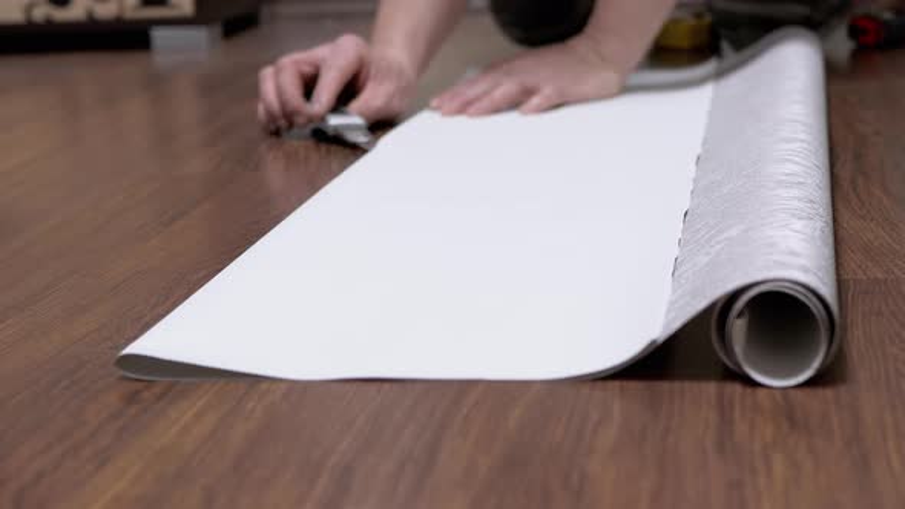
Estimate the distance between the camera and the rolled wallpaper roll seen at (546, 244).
1.70 metres
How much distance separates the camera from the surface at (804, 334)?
1.48 metres
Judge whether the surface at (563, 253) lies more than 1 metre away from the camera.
Yes
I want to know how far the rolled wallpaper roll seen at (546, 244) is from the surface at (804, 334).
0.30 metres
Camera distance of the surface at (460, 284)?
1.62 metres
